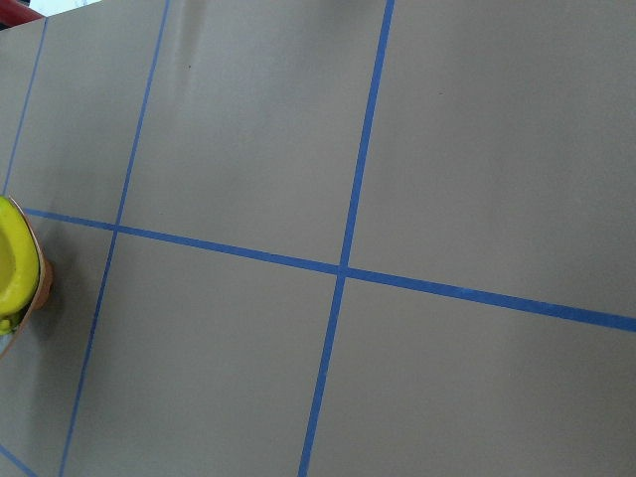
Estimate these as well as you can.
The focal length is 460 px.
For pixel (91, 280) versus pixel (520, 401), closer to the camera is pixel (520, 401).
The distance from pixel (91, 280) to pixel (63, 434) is 9.1 inches.
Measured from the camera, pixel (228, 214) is 22.5 inches away.
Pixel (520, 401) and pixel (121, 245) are 22.1 inches apart.
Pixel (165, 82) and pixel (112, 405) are 18.5 inches apart.
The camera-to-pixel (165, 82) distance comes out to 27.0 inches.
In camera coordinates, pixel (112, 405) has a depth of 24.7 inches.
